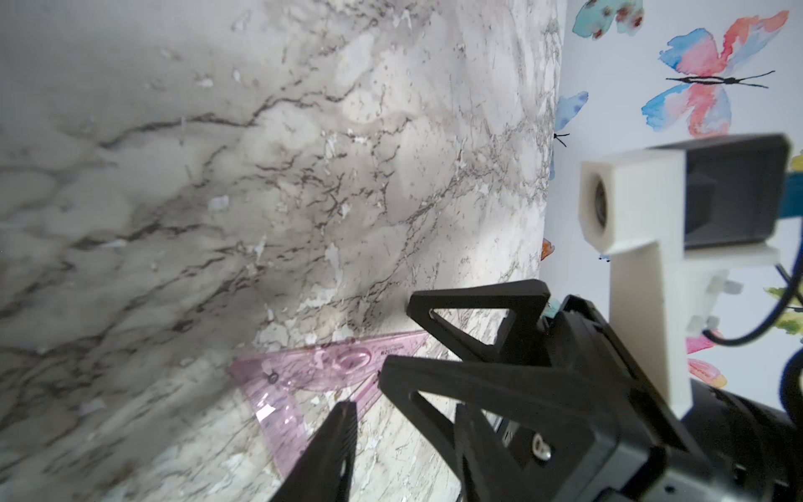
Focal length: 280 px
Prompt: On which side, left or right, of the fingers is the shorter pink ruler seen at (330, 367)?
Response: left

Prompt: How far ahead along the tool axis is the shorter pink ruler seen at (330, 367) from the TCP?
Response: about 0.034 metres

